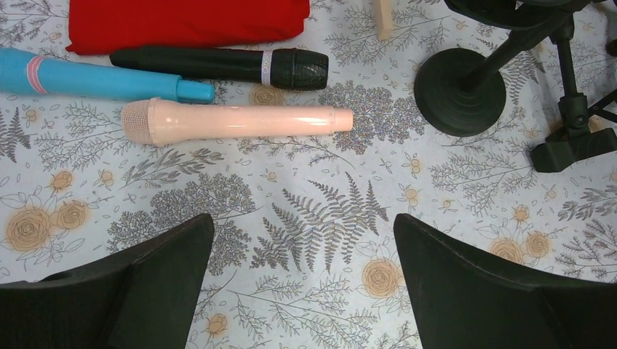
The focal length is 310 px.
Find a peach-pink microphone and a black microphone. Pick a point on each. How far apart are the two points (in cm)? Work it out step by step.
Peach-pink microphone: pixel (161, 123), depth ~ 29.9 cm
Black microphone: pixel (284, 68), depth ~ 32.4 cm
Offset in the image plane ~ 13.0 cm
Depth offset = 32.4 - 29.9 = 2.5 cm
Total distance = sqrt(offset in the image plane**2 + depth offset**2) = sqrt(13.0**2 + 2.5**2) = 13.2 cm
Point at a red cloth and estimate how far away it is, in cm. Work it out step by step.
Position in the image: (112, 25)
Edge pixels: (68, 27), (303, 27)
Span in the image = 303 - 68 = 235 px
Physical span ~ 25.1 cm
Distance = focal length * physical span / span in the image = 310 * 25.1 / 235 = 33.1 cm
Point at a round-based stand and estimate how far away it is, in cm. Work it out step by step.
Position in the image: (461, 112)
Edge pixels: (428, 59), (490, 126)
Span in the image = sqrt((490 - 428)**2 + (126 - 59)**2) = 91 px
Physical span ~ 10.6 cm
Distance = focal length * physical span / span in the image = 310 * 10.6 / 91 = 36.1 cm
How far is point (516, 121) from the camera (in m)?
0.38
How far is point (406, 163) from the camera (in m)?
0.36
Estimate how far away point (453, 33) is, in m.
0.39
